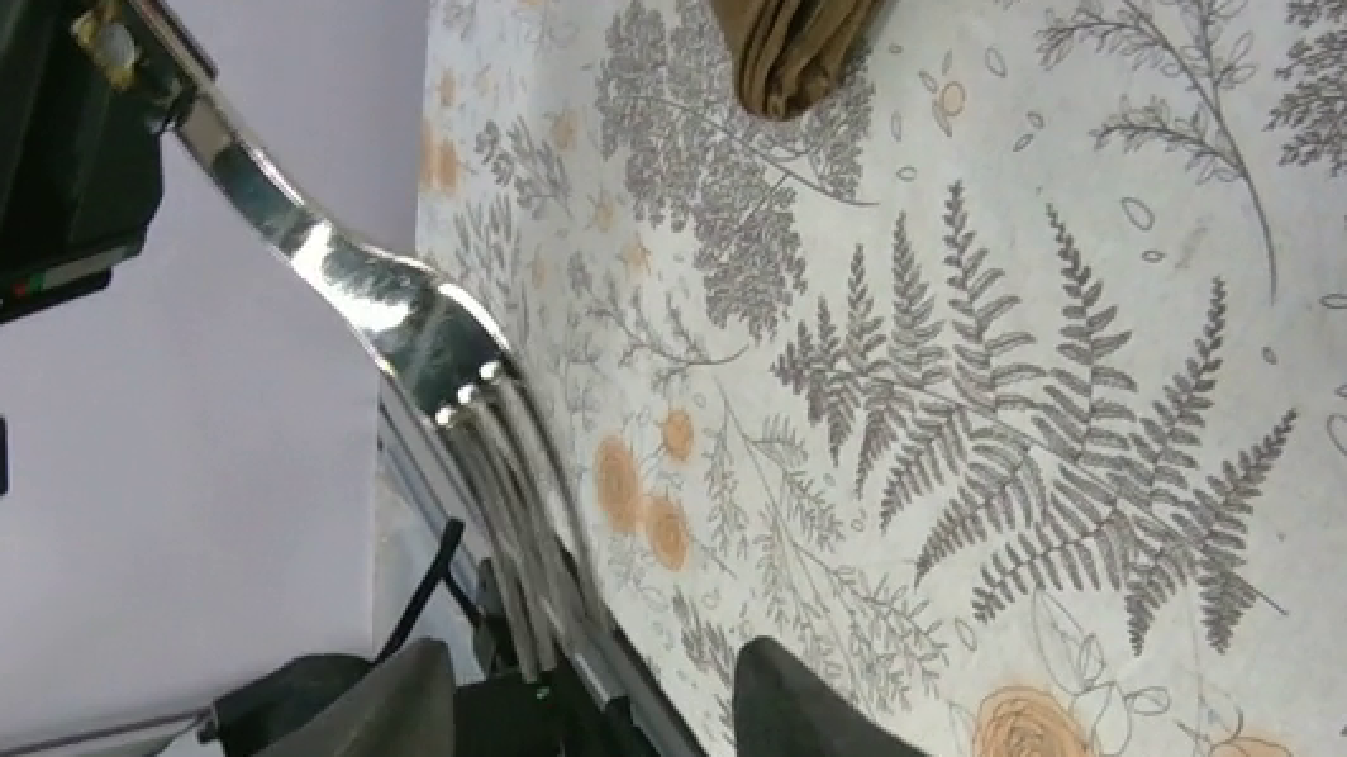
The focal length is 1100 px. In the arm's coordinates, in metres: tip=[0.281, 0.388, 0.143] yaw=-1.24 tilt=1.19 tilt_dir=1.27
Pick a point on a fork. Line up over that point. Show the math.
Fork: at (426, 332)
Where the gripper would land: (1244, 523)
Offset right in the picture ≈ -0.033 m
Offset up in the picture ≈ 0.041 m
Picture right, in the arm's axes = (cos(yaw), sin(yaw)) = (cos(-1.24), sin(-1.24)) = (0.325, -0.946)
Picture up, in the arm's axes = (-sin(yaw), cos(yaw)) = (0.946, 0.325)
Move = offset right · picture right + offset up · picture up = -0.033 · (0.325, -0.946) + 0.041 · (0.946, 0.325) = (0.028, 0.045) m
Target = tip + move = (0.281, 0.388) + (0.028, 0.045) = (0.309, 0.433) m
Length of the move = √(0.028² + 0.045²) = 0.053 m
Lined up to begin with (within 0.02 m)? 0.053 ≥ 0.02, so no
